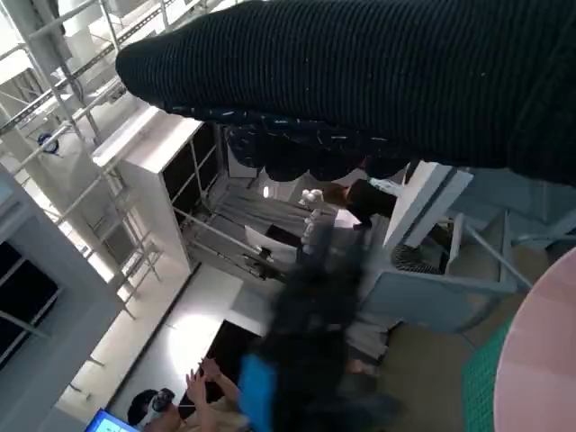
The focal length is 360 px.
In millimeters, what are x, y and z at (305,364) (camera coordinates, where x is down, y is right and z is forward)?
(88, 11, 212)

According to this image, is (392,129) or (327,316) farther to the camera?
(327,316)

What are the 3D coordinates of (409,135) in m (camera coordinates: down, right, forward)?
(-0.014, 0.021, 0.063)

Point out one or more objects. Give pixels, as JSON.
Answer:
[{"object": "person", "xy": [202, 396]}]

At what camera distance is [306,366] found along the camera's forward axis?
8.33 inches

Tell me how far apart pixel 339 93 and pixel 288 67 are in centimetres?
1.0

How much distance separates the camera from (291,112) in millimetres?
68

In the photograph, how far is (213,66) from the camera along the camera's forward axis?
69mm

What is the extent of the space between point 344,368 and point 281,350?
40 millimetres

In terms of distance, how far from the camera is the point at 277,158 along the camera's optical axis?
109 mm

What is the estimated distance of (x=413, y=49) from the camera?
5.8 cm

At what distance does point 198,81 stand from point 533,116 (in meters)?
0.058

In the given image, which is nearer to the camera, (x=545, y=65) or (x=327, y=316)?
(x=545, y=65)

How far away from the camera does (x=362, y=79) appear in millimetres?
61

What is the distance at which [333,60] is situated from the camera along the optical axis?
62mm

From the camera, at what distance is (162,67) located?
2.88 inches

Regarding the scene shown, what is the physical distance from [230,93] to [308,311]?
6.62 inches
